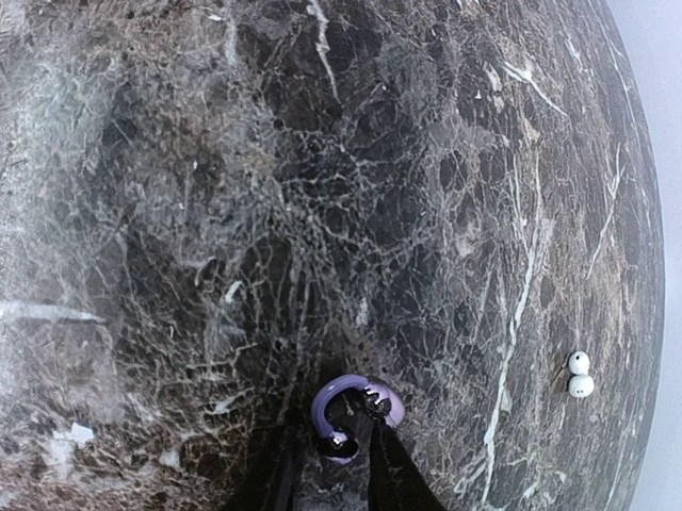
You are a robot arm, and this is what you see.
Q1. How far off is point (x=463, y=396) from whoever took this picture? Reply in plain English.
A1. Point (x=463, y=396) sits 130mm from the camera.

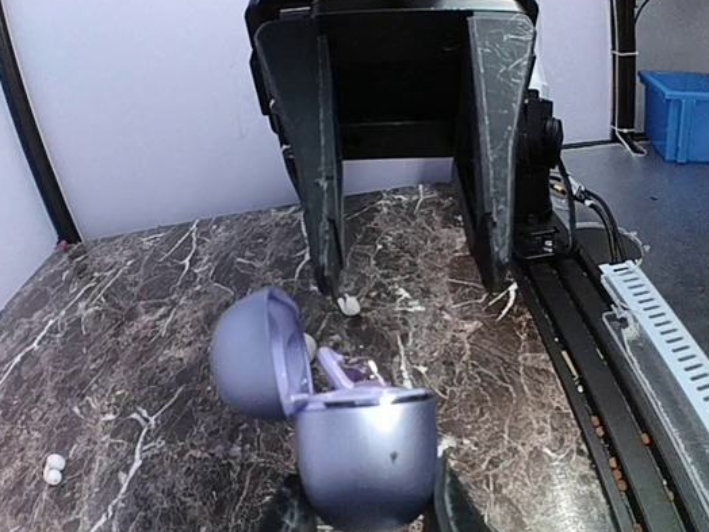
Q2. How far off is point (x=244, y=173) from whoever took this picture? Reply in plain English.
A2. Point (x=244, y=173) sits 729mm from the camera.

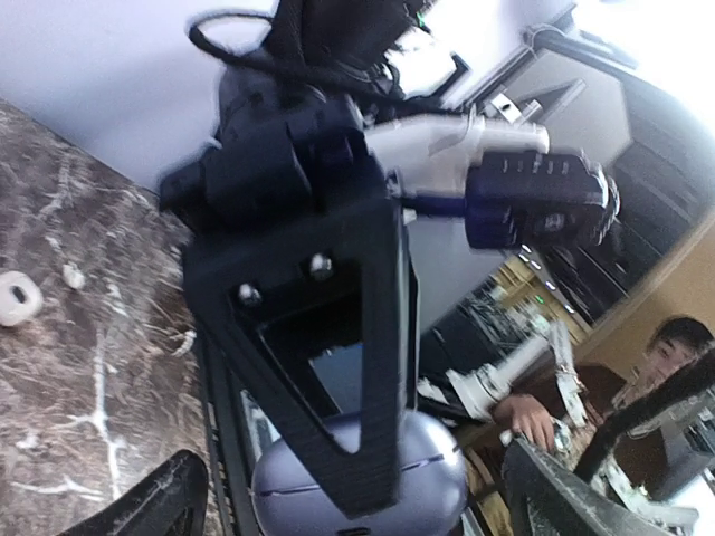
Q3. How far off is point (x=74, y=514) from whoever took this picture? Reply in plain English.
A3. Point (x=74, y=514) sits 181mm from the camera.

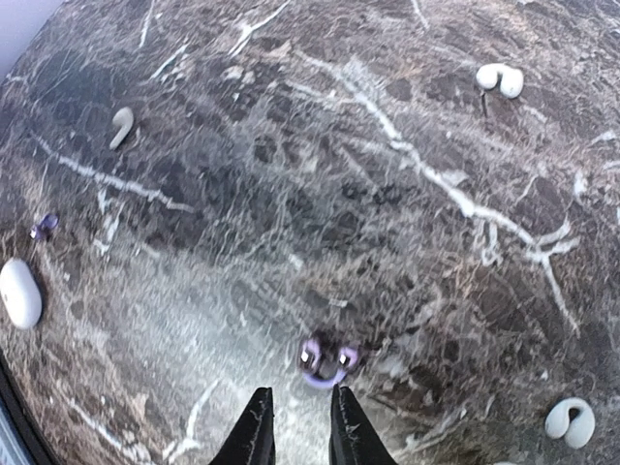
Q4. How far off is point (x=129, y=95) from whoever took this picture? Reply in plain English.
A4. Point (x=129, y=95) sits 232mm from the camera.

